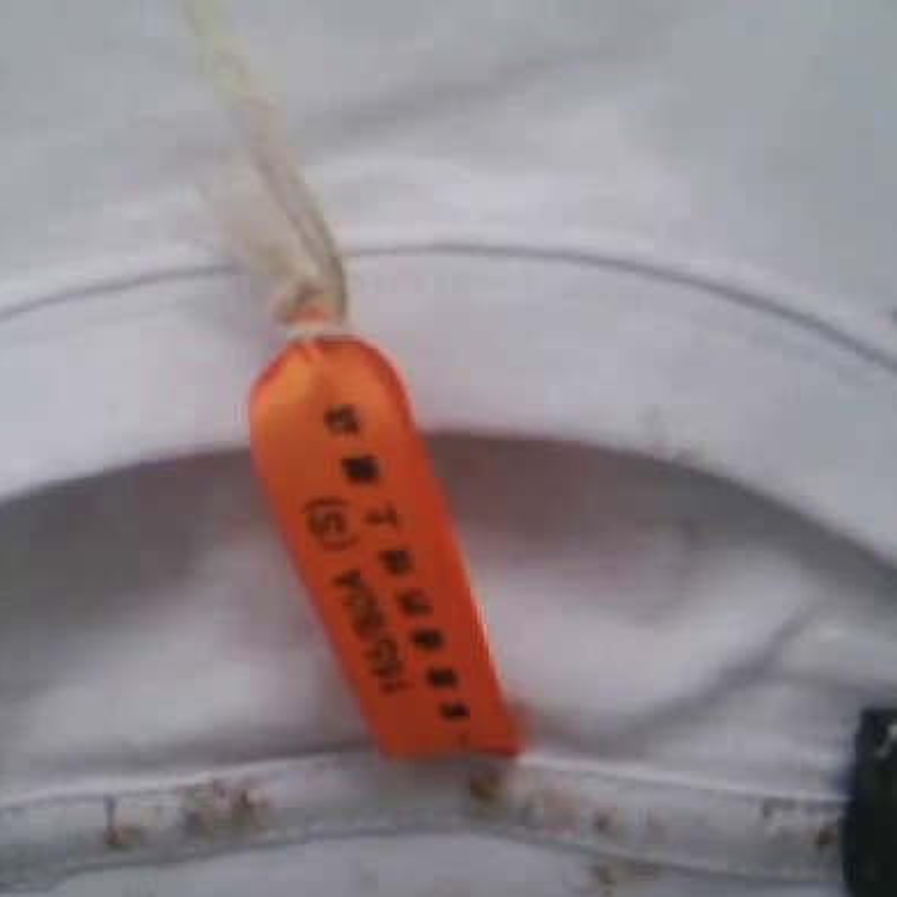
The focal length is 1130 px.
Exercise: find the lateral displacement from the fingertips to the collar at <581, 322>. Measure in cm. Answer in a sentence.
The off-center distance of the collar at <581, 322> from the gripper centerline is 1.7cm to the right.

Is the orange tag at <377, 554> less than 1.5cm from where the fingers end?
No.

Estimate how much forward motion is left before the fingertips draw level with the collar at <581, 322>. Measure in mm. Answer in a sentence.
For the fingertips to be even with the collar at <581, 322>, the arm must advance 9mm.

